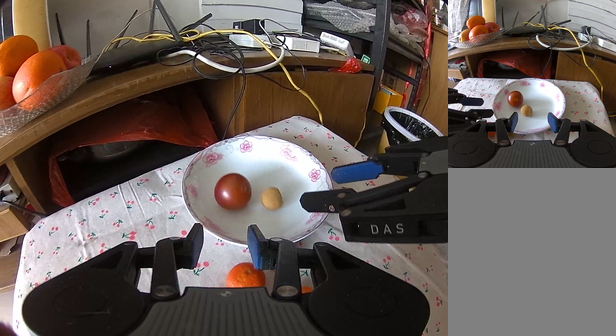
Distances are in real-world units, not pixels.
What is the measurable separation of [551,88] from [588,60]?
15.5cm

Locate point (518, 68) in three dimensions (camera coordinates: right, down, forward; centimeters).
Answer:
(-5.4, -6.3, 37.7)

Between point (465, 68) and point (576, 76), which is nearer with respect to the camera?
point (576, 76)

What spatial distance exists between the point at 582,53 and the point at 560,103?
0.169 metres

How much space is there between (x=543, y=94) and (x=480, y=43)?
310 mm

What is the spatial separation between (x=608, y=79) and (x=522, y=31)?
39.3 centimetres

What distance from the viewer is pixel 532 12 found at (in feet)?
1.679

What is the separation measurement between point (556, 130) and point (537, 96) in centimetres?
18.5

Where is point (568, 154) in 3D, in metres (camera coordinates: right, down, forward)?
(0.020, 0.038, 0.038)

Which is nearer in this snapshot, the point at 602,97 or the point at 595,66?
the point at 595,66

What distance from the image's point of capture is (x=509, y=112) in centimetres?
23.1

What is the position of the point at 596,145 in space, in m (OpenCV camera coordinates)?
(0.040, 0.037, 0.040)

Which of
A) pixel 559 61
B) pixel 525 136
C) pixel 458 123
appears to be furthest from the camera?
pixel 559 61

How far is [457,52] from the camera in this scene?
32.5 centimetres

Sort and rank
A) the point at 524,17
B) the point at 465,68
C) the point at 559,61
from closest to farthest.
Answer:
the point at 559,61, the point at 465,68, the point at 524,17

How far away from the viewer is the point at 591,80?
30.2 centimetres

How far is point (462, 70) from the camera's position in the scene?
1.183 ft

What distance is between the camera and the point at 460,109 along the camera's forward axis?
23.8cm

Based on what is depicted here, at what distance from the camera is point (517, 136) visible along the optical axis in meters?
0.187

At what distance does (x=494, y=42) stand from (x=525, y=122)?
0.298 metres

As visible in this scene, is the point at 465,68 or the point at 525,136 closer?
the point at 525,136

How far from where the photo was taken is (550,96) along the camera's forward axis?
0.263 metres

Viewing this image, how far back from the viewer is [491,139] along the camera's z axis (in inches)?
7.02
